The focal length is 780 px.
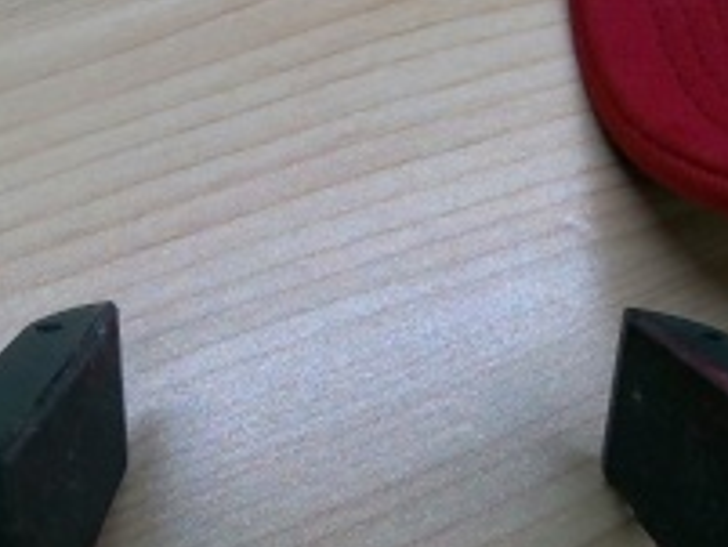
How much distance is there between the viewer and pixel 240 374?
0.110 meters

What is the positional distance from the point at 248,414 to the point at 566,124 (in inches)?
3.01

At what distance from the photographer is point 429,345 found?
11.5 cm

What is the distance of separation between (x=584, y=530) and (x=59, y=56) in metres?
0.118

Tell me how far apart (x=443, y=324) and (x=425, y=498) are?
27 millimetres

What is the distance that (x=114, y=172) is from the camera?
12.8 centimetres

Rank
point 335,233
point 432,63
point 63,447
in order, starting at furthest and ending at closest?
point 432,63
point 335,233
point 63,447

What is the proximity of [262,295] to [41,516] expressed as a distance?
5.7cm

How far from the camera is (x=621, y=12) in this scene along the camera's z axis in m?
0.150

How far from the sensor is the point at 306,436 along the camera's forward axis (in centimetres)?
10.6

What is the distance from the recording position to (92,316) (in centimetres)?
8.2

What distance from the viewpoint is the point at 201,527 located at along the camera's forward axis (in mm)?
98

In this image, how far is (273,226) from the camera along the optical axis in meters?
0.124

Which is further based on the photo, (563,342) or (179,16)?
(179,16)

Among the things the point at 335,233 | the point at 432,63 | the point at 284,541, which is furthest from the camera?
the point at 432,63

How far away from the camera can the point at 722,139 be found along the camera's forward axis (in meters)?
0.116

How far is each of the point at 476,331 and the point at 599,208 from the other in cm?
3.2

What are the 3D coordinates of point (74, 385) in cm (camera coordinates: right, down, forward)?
(-2.8, 1.1, 7.2)

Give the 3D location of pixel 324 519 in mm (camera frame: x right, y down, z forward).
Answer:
(-5, 32, 100)

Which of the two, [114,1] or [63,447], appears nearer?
[63,447]

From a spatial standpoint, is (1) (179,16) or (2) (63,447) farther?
(1) (179,16)

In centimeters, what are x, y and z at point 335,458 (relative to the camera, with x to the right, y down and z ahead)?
(-0.4, 2.5, 10.5)
